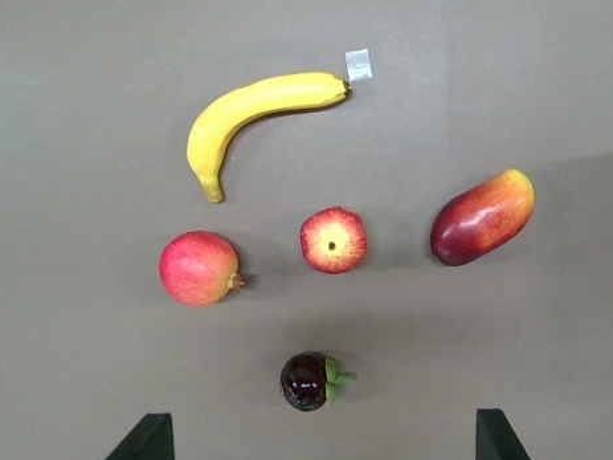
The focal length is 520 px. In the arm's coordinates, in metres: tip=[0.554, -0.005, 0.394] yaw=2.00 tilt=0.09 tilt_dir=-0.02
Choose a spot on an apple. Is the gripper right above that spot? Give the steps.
Apple: at (334, 243)
Where the gripper would land: (363, 232)
Error right in the picture: about -0.027 m
Error up in the picture: about -0.007 m
Picture right, in the arm's axes = (cos(yaw), sin(yaw)) = (cos(2.00), sin(2.00)) = (-0.416, 0.909)
Picture up, in the arm's axes = (-sin(yaw), cos(yaw)) = (-0.909, -0.416)
Move = error right * picture right + error up * picture up = -0.027 * (-0.416, 0.909) + (-0.007) * (-0.909, -0.416) = (0.018, -0.022) m
New position = tip + move = (0.554, -0.005) + (0.018, -0.022) = (0.572, -0.027) m
Length of the move = sqrt(0.018^2 + (-0.022)^2) = 0.028 m
Lined up (within 0.02 m)? 0.028 >= 0.02, so no
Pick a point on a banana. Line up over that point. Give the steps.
Banana: at (298, 90)
Where the gripper would land: (363, 232)
Error right in the picture: about -0.062 m
Error up in the picture: about 0.141 m
Picture right, in the arm's axes = (cos(yaw), sin(yaw)) = (cos(2.00), sin(2.00)) = (-0.416, 0.909)
Picture up, in the arm's axes = (-sin(yaw), cos(yaw)) = (-0.909, -0.416)
Move = error right * picture right + error up * picture up = -0.062 * (-0.416, 0.909) + 0.141 * (-0.909, -0.416) = (-0.102, -0.115) m
New position = tip + move = (0.554, -0.005) + (-0.102, -0.115) = (0.452, -0.120) m
Length of the move = sqrt((-0.102)^2 + (-0.115)^2) = 0.154 m
Lined up before moving (within 0.02 m)? 0.154 >= 0.02, so no
